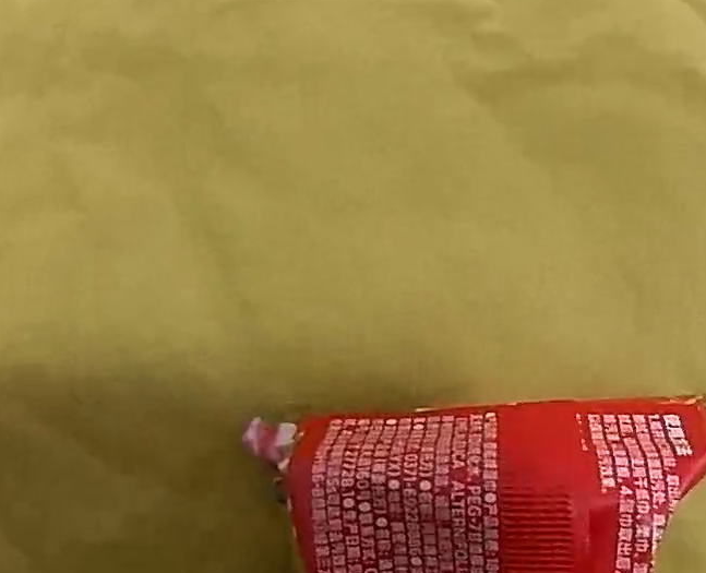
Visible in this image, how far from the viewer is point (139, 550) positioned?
122mm

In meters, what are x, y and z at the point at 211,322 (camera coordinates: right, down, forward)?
(-0.027, 0.006, 0.125)

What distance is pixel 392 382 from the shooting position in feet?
0.406

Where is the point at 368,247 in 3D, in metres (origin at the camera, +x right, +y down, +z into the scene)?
(0.003, -0.007, 0.126)

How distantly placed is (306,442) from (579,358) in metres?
0.058

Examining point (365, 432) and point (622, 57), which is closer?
point (365, 432)

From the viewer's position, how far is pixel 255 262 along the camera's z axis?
0.414 ft

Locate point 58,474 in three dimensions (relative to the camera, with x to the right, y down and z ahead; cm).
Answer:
(-6.0, 3.4, 12.3)

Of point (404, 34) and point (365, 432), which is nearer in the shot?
point (365, 432)

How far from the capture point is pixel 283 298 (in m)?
0.126

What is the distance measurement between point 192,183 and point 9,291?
0.044 m

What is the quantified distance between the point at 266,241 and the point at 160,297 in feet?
0.074

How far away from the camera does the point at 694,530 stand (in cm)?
12.2

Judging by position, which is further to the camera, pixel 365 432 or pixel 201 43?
pixel 201 43

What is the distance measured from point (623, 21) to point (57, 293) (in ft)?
0.418

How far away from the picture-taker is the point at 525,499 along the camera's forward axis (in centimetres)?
8.0

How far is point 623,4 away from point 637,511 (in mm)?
107

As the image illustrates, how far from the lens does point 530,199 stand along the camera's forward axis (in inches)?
4.94

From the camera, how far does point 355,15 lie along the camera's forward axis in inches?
5.08

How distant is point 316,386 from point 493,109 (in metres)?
0.063

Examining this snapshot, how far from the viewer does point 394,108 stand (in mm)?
128
